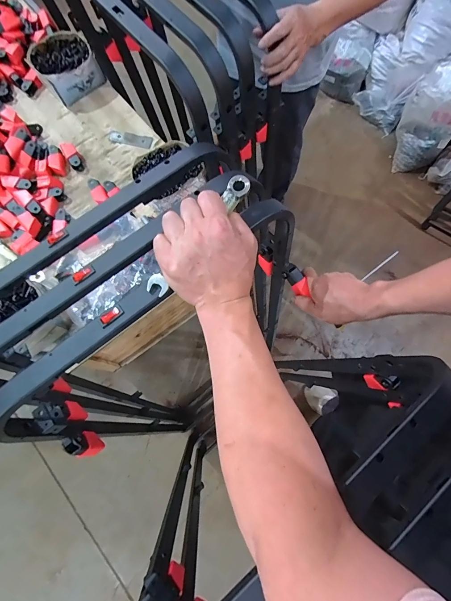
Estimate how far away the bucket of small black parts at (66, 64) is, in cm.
84.3
